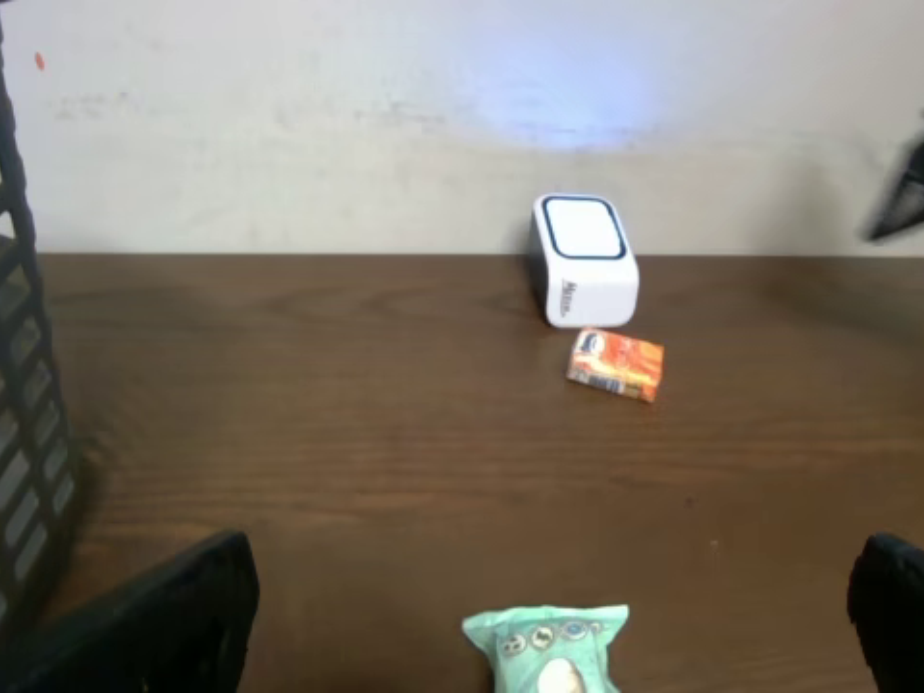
Edge to edge, the small orange packet @ (615, 362) spans 3.1 inches.
Of the small orange packet @ (615, 362) and the green packet @ (541, 643), the more distant from the viewpoint is the small orange packet.
Measured in 3D, the distance from the green packet @ (541, 643) to the small orange packet @ (615, 362) is 10.6 inches.
